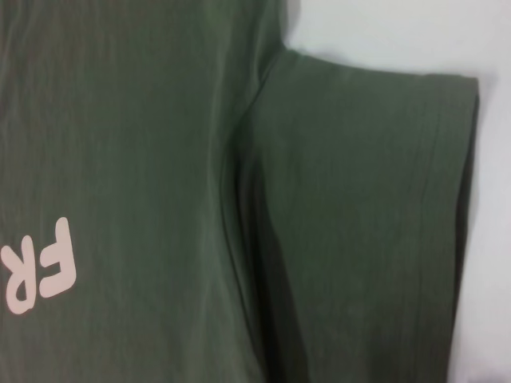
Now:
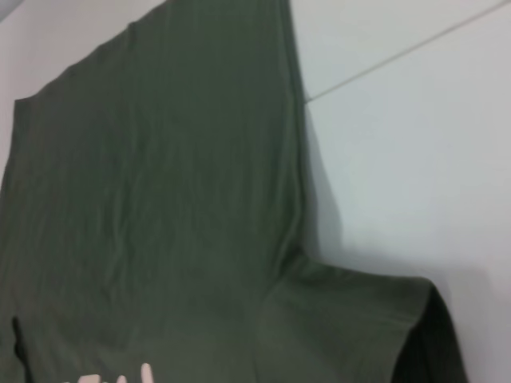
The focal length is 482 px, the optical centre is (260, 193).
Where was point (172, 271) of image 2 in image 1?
[82, 96]
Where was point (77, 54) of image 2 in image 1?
out of view
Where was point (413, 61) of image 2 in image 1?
out of view
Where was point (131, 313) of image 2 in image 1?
[32, 158]
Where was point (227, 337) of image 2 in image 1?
[166, 176]
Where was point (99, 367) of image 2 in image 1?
out of view
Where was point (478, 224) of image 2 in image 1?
out of view
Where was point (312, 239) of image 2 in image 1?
[284, 26]
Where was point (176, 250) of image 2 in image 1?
[84, 67]
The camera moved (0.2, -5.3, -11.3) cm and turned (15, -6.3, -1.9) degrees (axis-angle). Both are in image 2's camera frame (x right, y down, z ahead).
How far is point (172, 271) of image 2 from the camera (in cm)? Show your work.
In image 1: (82, 96)
Lens distortion: small
Corrected for the turn = (82, 96) rotated by (-15, 6.3, 1.9) degrees = (144, 220)
Disparity in y = 220 − 271 = -51 px
Pixels from centre = 220 − 193 = 27 px
Depth = (focal length × move down − pixels from centre × move ahead) / disparity = (482 × (-5.3) − 27 × (-11.3)) / (-51) = (-2554.6 − (-305.1)) / (-51) = -2249.5 / (-51) = 44.1 cm
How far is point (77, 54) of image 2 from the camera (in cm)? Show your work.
In image 1: out of view, so can't triangulate
Depth by eye ≈ 74.9 cm
